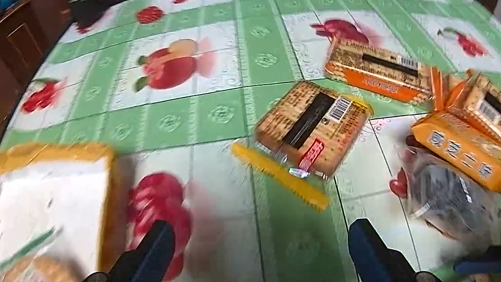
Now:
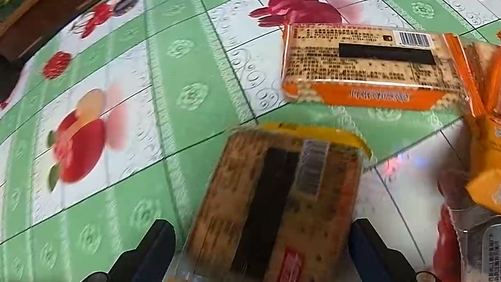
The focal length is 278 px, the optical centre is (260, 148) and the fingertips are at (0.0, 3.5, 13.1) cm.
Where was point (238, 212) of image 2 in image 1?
[294, 115]
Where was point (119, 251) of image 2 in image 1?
[193, 132]
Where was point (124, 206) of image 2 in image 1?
[205, 107]
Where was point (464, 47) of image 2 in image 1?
[443, 76]
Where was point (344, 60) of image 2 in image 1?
[364, 61]
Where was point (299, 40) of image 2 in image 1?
[340, 45]
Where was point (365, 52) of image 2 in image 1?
[378, 61]
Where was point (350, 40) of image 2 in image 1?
[370, 53]
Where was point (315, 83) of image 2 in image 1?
[345, 68]
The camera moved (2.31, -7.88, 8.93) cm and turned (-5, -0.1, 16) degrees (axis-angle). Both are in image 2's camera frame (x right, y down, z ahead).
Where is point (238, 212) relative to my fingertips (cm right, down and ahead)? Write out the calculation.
Same point in image 1: (294, 115)
Lens distortion: small
With the camera's turn undone = (294, 115) rotated by (5, 0.1, -16) degrees = (281, 82)
Shift in y = 82 - 212 = -130 px
Pixels from centre = 82 - 148 = -66 px
Depth = (focal length * move down - pixels from centre * move ahead) / shift = (278 * (-7.88) - (-66) * 8.93) / (-130) = (-2190.64 - (-589.38)) / (-130) = -1601.26 / (-130) = 12.3 cm
Right of the camera = (x - centre x) * depth / focal length = (238 - 260) * 12.3 / 278 = -1.0 cm
Down from the camera = (y - centre y) * depth / focal length = (212 - 148) * 12.3 / 278 = 2.8 cm
From the fingertips = (right, down, depth) - fingertips = (-1.0, 2.8, 12.3) - (0.0, 3.5, 13.1) = (-1.0, -0.7, -0.8) cm
If I closed now, would that point be between the fingertips? yes
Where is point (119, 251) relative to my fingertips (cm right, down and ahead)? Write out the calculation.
Same point in image 1: (193, 132)
Lens distortion: too large to triangulate
Depth by eye ≈ 14.1 cm
Right of the camera ≈ -8.4 cm
Down from the camera ≈ 6.0 cm
From the fingertips = (right, down, depth) - fingertips = (-8.4, 6.0, 14.1) - (0.0, 3.5, 13.1) = (-8.4, 2.5, 1.0) cm
If I closed now, would that point be between the fingertips? no
